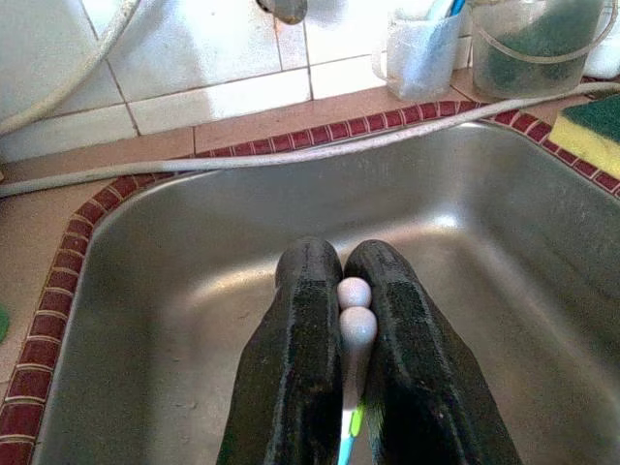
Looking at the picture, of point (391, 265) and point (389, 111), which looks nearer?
point (391, 265)

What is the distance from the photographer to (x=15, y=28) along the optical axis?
316 mm

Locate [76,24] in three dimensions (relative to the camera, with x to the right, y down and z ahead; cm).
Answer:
(-19.8, -17.2, 32.4)

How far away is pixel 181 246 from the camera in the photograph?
0.373 m

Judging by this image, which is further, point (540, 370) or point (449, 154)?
point (449, 154)

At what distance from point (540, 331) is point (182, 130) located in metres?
0.397

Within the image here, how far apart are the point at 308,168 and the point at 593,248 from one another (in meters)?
0.244

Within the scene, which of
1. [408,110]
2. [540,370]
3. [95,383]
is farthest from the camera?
[408,110]

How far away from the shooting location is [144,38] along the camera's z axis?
0.344 meters

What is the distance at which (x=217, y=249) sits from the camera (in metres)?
0.400

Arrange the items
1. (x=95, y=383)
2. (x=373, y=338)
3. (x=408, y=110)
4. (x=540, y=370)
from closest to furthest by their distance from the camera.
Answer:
1. (x=373, y=338)
2. (x=95, y=383)
3. (x=540, y=370)
4. (x=408, y=110)

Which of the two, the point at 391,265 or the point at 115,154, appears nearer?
the point at 391,265

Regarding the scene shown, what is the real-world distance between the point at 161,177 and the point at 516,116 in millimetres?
327

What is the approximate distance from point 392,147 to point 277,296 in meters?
0.326

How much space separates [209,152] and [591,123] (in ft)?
1.019

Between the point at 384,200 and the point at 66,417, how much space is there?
32.6cm

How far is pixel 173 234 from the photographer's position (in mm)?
363

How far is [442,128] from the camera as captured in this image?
1.217ft

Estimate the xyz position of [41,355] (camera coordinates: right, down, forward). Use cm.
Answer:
(-15.3, 7.1, 21.9)

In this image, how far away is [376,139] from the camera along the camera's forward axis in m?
0.361

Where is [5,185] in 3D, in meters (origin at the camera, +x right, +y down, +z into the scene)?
(-0.264, -0.038, 0.333)

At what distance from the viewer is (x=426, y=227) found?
0.447 metres

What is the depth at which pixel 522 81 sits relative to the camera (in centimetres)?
34.8
